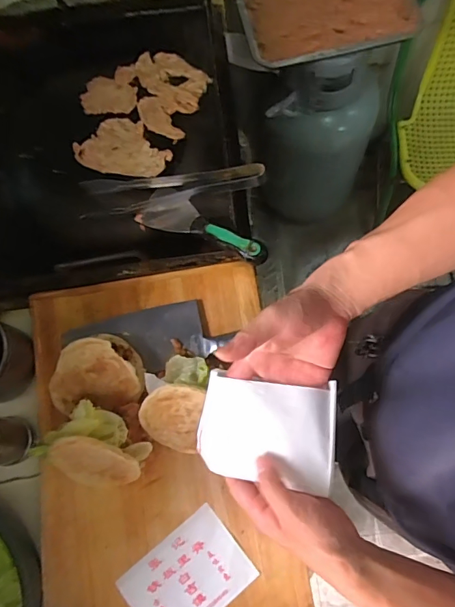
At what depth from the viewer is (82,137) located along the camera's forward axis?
2.446 ft

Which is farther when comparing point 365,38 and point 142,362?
point 365,38

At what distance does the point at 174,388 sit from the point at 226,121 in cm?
42.0

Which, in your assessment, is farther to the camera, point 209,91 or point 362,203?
point 362,203

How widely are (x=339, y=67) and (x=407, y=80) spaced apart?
36.9 cm

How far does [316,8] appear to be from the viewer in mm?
850

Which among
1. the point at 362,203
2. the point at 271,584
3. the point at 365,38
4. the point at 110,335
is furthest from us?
the point at 362,203

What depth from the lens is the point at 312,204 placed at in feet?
4.051

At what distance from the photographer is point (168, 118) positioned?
2.359ft

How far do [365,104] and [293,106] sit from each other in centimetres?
17.2

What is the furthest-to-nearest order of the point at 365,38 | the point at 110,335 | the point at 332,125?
the point at 332,125, the point at 365,38, the point at 110,335

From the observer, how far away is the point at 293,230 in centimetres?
136.3

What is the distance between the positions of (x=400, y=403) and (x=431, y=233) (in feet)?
0.511

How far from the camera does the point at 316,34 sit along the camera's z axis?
844 millimetres

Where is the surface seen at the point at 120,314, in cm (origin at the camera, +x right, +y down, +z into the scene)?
(-14.8, 1.7, 62.2)

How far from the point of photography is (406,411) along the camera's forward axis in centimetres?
37.7

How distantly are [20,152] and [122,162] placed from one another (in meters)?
0.175

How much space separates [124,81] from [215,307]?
411 millimetres

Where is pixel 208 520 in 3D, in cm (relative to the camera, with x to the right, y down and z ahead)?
(-2.3, 27.2, 53.6)

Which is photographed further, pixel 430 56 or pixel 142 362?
pixel 430 56

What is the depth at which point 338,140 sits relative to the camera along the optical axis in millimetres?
1028

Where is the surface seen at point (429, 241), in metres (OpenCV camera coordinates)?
(0.182, -0.056, 0.385)

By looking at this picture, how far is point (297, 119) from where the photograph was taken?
97.8 cm
